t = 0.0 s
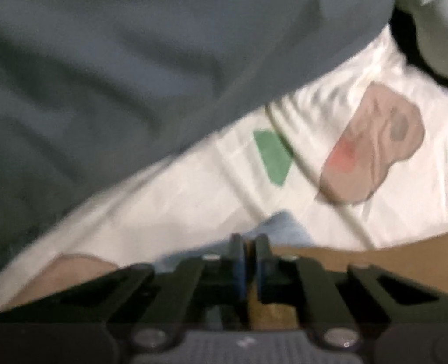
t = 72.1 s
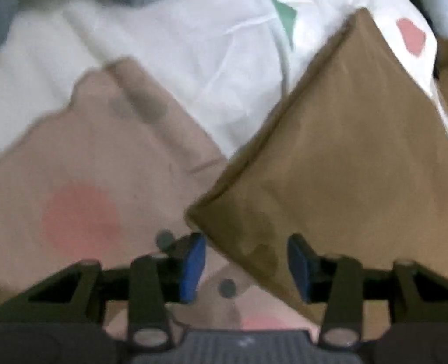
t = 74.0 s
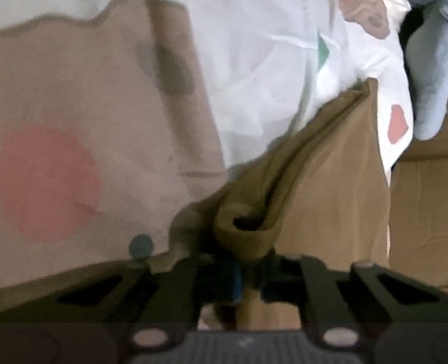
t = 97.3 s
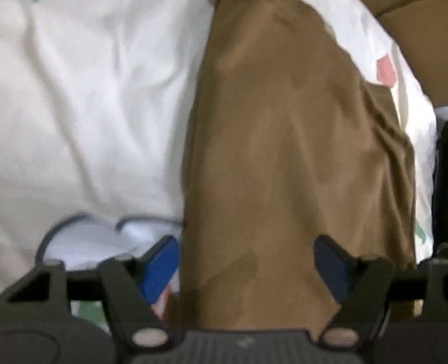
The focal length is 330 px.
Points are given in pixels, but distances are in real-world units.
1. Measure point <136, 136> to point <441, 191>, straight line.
0.506 m
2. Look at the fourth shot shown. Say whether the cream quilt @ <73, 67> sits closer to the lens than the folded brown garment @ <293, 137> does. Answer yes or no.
Yes
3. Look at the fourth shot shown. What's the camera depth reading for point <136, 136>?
0.177 m
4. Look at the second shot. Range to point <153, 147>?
0.165 m
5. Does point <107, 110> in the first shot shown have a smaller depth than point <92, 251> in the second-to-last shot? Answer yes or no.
No
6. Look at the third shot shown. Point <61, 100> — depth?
0.089 m
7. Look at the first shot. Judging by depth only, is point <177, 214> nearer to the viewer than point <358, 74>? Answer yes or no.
Yes
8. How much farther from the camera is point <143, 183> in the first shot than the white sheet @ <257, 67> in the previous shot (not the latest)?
0.053 m
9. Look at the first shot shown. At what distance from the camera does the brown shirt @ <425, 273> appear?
0.186 m
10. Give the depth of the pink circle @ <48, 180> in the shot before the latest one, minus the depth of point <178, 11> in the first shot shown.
-0.075 m
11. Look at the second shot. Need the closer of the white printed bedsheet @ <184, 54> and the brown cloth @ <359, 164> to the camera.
The white printed bedsheet
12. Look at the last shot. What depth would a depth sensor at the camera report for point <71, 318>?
0.066 m
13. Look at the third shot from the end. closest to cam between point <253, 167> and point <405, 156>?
Point <253, 167>
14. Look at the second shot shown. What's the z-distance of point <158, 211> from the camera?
0.157 m
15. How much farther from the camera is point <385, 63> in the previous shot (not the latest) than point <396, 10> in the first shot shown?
0.052 m
